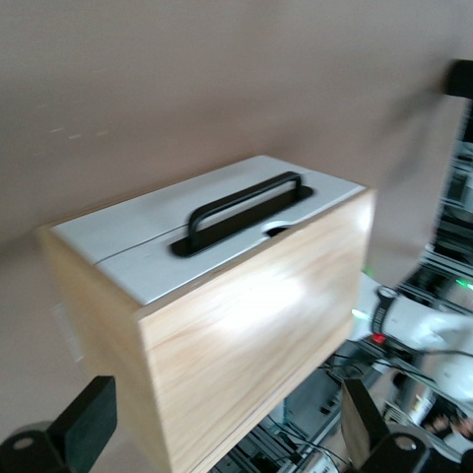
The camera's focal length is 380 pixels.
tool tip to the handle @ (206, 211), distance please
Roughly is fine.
0.22 m

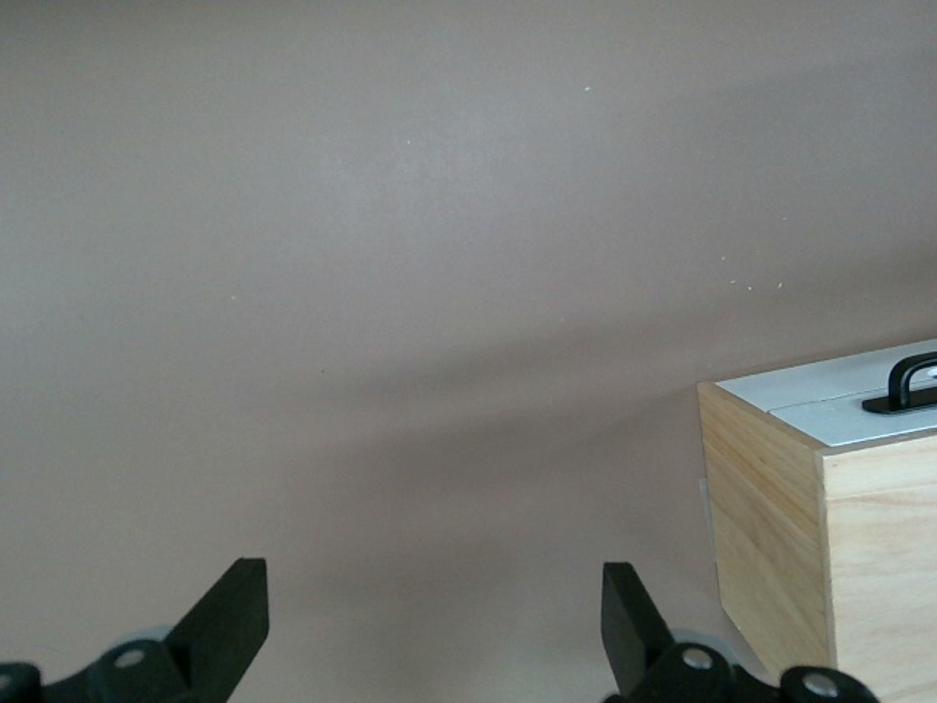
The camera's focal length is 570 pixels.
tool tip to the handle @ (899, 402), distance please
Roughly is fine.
0.41 m

